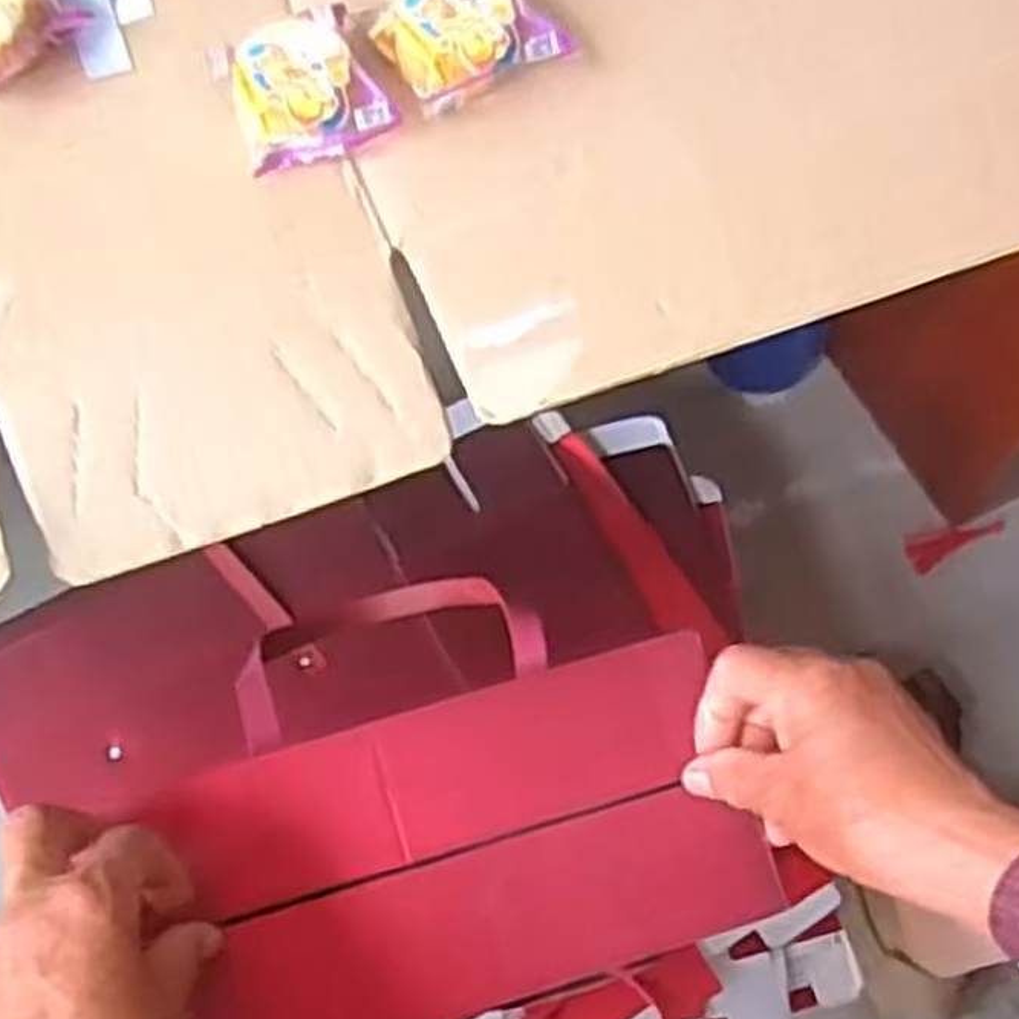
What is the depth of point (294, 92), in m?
0.398
